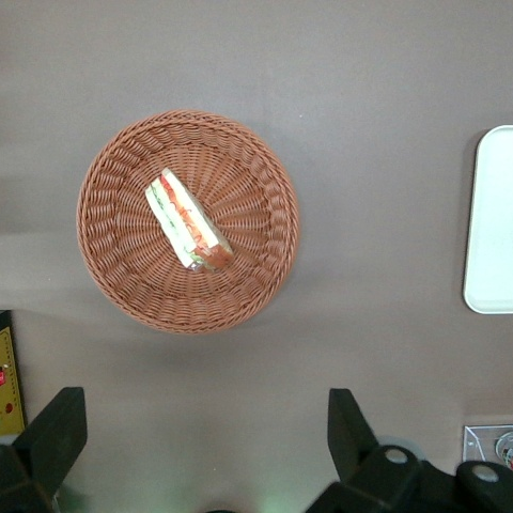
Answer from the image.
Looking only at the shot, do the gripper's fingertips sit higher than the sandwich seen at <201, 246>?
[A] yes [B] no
B
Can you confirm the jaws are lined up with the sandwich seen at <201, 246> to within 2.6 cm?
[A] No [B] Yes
A
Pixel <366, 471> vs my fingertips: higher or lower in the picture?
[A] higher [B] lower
B
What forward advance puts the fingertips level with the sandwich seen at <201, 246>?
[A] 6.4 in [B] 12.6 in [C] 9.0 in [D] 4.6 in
B
